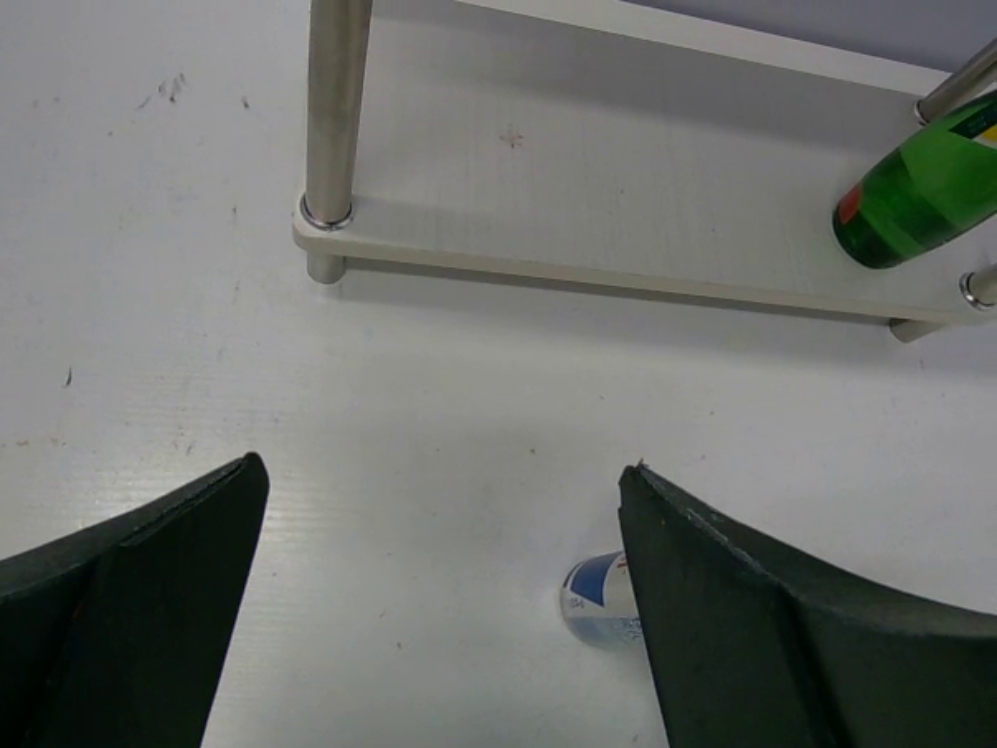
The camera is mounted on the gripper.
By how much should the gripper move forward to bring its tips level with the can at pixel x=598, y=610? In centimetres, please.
Still 4.9 centimetres.
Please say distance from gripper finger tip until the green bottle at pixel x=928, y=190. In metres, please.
It's 0.391 metres.
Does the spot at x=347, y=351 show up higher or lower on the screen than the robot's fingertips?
In the image, the spot at x=347, y=351 appears higher than the robot's fingertips.
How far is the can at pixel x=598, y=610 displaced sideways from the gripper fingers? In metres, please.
Looks like 0.074 metres to the right.
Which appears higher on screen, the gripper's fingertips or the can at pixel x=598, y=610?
The gripper's fingertips are higher in the picture.
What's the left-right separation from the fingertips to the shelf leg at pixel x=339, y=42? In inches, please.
1.8 inches to the left.
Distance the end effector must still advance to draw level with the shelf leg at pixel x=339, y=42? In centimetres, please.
18.5 centimetres or so.
